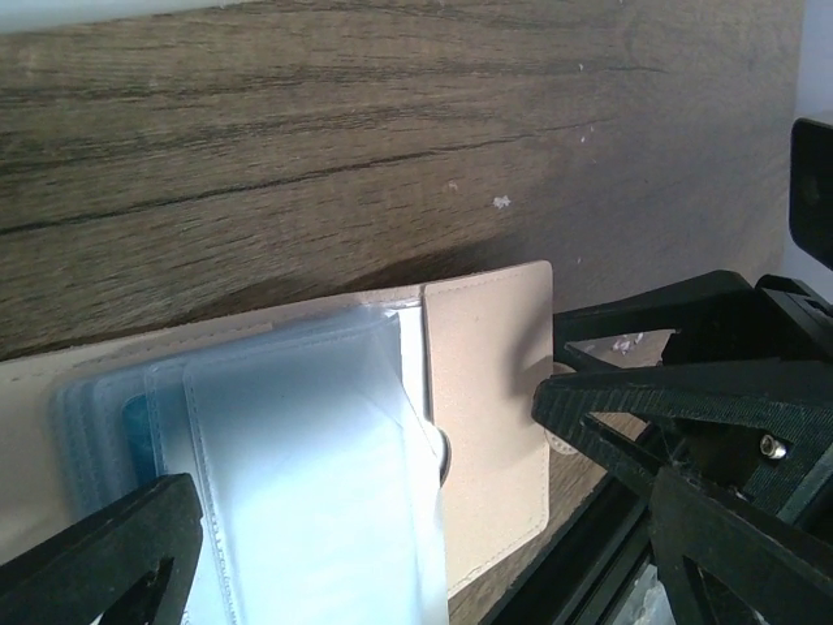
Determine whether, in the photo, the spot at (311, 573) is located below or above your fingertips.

Below.

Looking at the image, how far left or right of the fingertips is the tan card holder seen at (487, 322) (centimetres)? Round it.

2 cm to the right.

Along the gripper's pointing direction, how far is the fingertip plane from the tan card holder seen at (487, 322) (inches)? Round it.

About 3 in.

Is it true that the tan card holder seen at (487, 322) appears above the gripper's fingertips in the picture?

Yes.

